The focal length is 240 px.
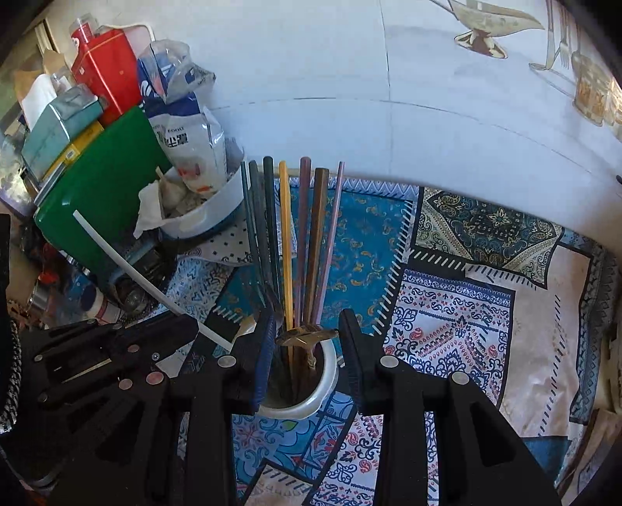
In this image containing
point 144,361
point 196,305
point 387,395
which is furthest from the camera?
point 196,305

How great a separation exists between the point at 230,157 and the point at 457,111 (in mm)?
298

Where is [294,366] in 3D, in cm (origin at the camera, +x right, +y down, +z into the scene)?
(-0.8, 9.6, 19.7)

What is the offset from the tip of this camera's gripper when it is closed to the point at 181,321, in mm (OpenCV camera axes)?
(-76, 3, 1)

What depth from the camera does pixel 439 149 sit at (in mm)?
235

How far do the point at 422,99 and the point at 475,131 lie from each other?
0.070 meters

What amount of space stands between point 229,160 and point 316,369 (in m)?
0.285

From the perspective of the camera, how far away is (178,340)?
123 mm

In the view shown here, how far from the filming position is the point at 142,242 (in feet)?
1.116

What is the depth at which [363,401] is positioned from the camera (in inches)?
2.57

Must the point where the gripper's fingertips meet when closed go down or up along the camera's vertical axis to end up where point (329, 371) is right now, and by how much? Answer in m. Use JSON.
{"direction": "down", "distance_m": 0.050}

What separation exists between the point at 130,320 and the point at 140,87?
33.4 cm

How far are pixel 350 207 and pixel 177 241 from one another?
27.1cm

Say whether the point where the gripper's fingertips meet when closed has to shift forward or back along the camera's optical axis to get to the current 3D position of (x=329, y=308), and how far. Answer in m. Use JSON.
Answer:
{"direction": "forward", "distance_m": 0.160}

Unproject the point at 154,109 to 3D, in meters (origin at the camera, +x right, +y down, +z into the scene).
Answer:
(-0.185, -0.183, 0.212)

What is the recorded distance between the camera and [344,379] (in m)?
0.239

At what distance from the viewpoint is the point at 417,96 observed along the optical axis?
0.639 ft

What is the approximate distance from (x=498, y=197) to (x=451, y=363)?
0.220 meters

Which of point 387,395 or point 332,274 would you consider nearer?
point 387,395

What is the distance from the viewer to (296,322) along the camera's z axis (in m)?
0.182

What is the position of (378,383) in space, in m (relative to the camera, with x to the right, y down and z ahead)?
(0.025, 0.043, 0.071)

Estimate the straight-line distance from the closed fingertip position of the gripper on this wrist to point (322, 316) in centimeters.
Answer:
16.2

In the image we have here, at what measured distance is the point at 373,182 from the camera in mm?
309

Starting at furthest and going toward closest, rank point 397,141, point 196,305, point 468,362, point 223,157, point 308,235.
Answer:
1. point 196,305
2. point 223,157
3. point 397,141
4. point 468,362
5. point 308,235

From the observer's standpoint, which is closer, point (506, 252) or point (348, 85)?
point (348, 85)

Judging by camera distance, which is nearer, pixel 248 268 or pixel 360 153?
pixel 360 153

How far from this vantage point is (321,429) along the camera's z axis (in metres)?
0.212
